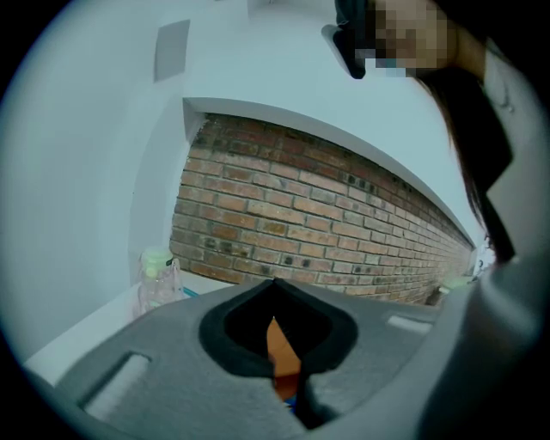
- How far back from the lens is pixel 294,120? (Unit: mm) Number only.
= 407
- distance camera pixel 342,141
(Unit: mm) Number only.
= 450
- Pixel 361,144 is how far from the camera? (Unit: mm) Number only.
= 425
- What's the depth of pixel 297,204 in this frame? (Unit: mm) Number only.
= 523
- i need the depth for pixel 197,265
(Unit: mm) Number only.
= 480
